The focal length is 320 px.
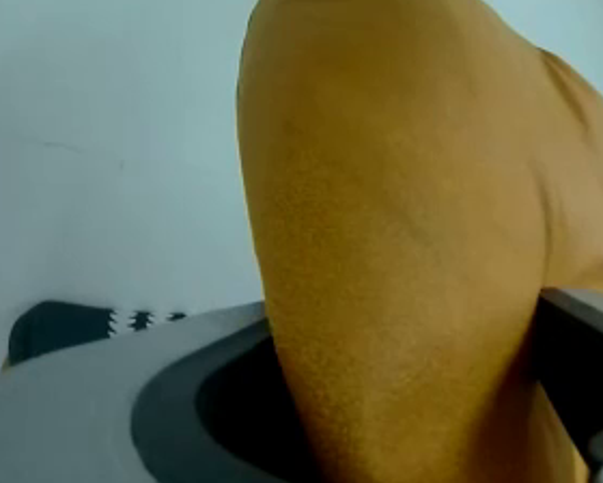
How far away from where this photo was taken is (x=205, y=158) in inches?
24.13

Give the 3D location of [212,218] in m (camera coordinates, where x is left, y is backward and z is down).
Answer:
(0.171, -0.666, -0.039)

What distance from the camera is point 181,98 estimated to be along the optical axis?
551 mm

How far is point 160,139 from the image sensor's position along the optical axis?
1.874 feet

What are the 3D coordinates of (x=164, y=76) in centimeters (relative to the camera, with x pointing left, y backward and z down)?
(24.8, -52.6, -25.5)

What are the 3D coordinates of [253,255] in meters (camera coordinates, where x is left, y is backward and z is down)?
(0.100, -0.730, 0.030)

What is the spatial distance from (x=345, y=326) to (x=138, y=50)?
1.966 ft

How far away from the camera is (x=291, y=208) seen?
0.249 feet

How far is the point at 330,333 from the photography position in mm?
72

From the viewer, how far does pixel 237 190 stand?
65.9 centimetres

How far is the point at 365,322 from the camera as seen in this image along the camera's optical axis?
0.231 feet

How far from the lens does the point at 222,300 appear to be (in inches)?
29.58

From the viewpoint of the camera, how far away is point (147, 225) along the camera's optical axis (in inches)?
24.81
